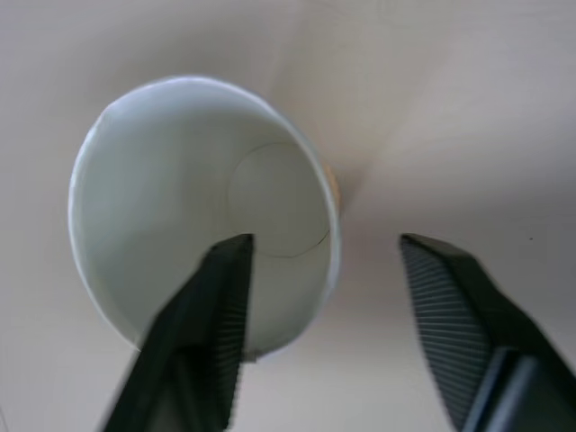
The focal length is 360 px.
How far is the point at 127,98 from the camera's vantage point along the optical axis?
91mm

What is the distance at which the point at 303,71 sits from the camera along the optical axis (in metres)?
0.163

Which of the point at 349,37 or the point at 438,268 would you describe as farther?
the point at 349,37

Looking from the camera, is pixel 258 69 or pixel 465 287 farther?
pixel 258 69

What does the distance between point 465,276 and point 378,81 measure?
11.2 cm

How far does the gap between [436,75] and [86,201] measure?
143mm

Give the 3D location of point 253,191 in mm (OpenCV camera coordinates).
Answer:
(-17, -14, 174)

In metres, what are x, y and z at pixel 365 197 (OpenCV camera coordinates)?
(0.036, -0.010, 0.164)

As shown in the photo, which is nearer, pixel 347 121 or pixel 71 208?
pixel 71 208

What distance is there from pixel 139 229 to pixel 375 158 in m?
0.105

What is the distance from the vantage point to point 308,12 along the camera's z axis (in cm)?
15.8

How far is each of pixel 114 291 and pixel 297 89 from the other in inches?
4.56

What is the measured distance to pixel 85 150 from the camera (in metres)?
0.099

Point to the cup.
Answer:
[180, 180]

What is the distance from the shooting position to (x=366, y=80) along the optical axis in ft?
0.515

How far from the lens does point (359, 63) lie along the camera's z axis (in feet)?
0.513

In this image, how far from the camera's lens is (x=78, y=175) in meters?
0.100

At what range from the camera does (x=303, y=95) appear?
0.164 m
